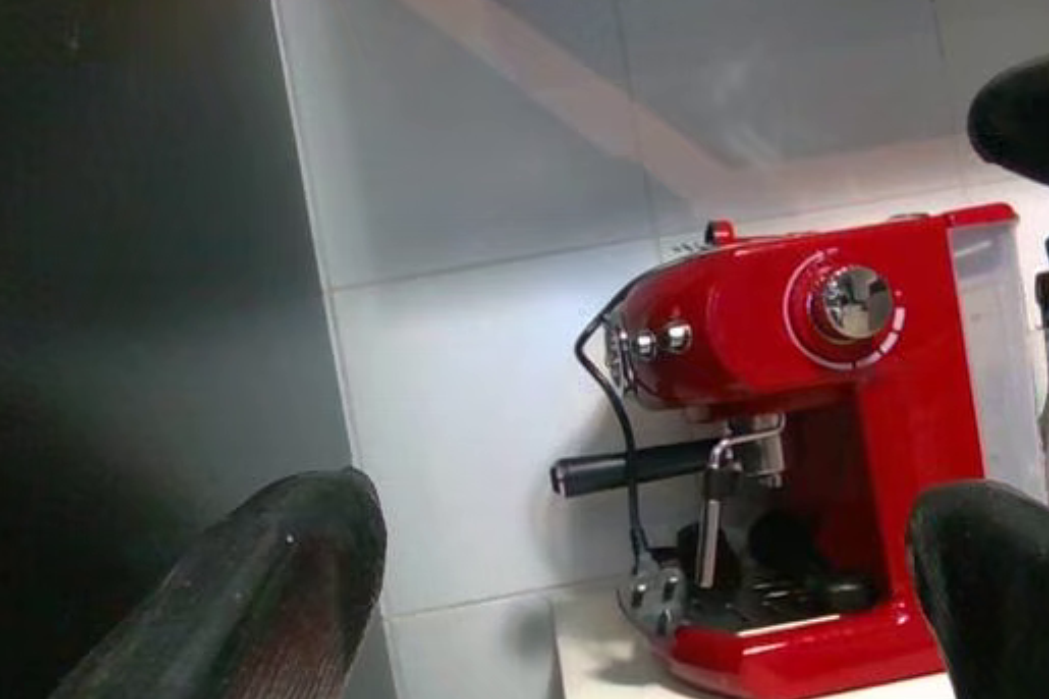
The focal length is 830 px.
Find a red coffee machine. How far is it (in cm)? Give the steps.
Position in the image: (811, 343)
Edges: (741, 697), (796, 234)
Size in pixels = sqrt((796 - 741)**2 + (697 - 234)**2) = 466 px
True size ~ 27.4 cm
Distance from the camera = focal length * true size / size in pixels = 830 * 27.4 / 466 = 48.8 cm
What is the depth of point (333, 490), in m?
0.087
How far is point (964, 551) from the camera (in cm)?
8.7
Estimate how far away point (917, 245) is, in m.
0.487
